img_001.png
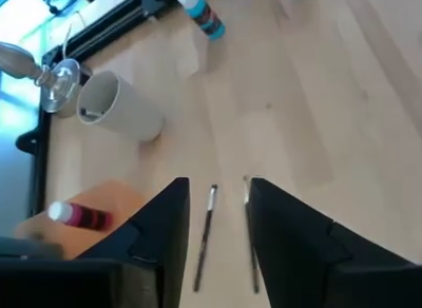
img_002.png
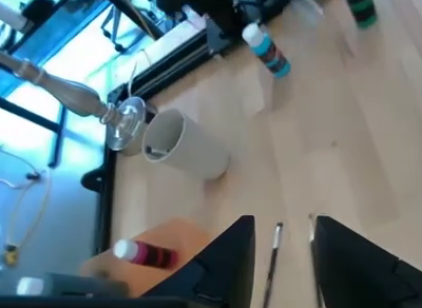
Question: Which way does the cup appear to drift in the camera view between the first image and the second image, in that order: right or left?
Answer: right

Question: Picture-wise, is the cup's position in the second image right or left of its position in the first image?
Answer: right

